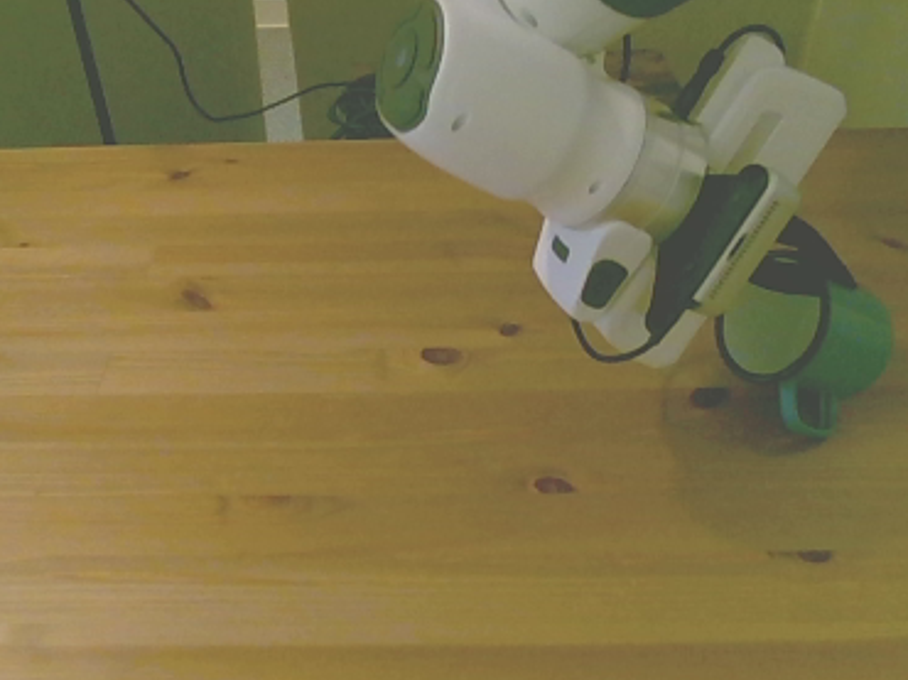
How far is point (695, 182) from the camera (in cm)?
51.7
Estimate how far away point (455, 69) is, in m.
0.461
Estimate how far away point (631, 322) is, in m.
0.575
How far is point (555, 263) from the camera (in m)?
0.565
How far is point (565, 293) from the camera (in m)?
0.551
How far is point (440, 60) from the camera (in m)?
0.461
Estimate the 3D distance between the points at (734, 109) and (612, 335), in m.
0.148
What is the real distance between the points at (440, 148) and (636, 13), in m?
0.123
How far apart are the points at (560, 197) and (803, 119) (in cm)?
15.3
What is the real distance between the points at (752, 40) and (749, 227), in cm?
11.0
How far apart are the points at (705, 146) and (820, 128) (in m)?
0.075
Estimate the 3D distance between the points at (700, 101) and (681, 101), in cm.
1.2
